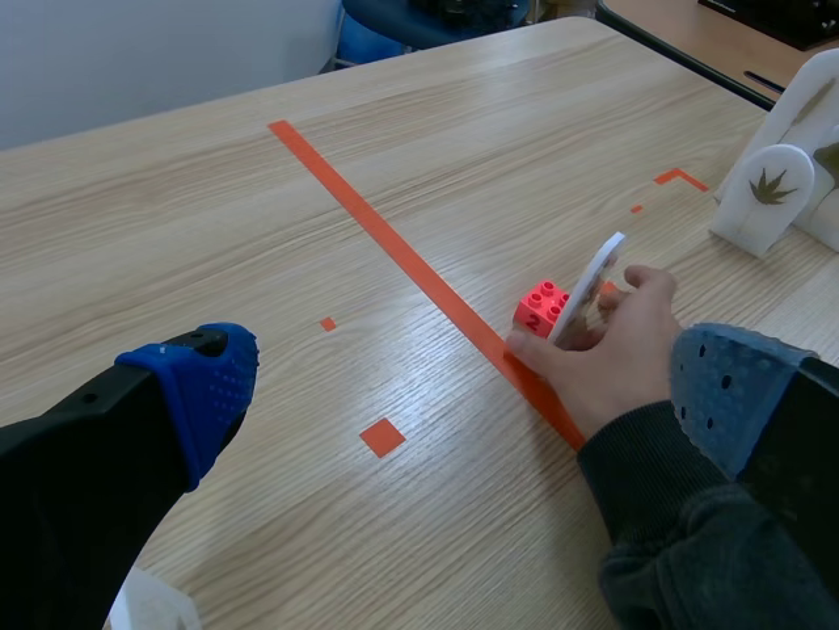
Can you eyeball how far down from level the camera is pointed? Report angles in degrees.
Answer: 50
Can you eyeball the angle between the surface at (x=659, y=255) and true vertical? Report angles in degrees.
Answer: 90
